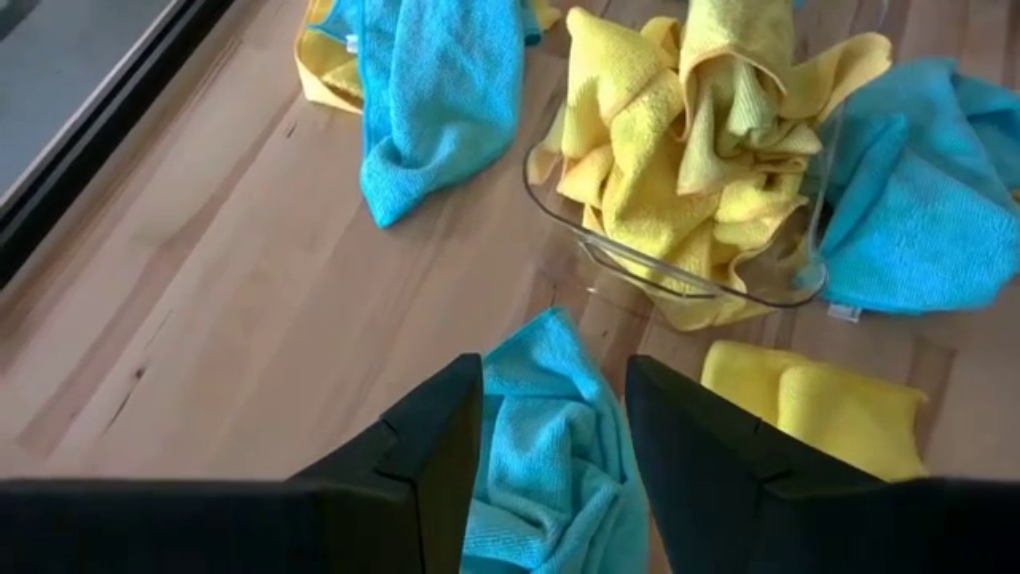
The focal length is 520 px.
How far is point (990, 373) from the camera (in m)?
0.363
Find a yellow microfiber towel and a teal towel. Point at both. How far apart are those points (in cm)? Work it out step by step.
Yellow microfiber towel: pixel (834, 407), depth ≈ 32.1 cm
Teal towel: pixel (558, 518), depth ≈ 27.2 cm
Gap in the image plane ≈ 18.4 cm
Depth gap = 32.1 - 27.2 = 4.9 cm
Total distance = √(gap in the image plane² + depth gap²) = √(18.4² + 4.9²) = 19.0 cm
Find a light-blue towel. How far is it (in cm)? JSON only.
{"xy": [921, 233], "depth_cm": 34.3}
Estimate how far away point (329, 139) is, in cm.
39.1
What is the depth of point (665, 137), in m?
0.313
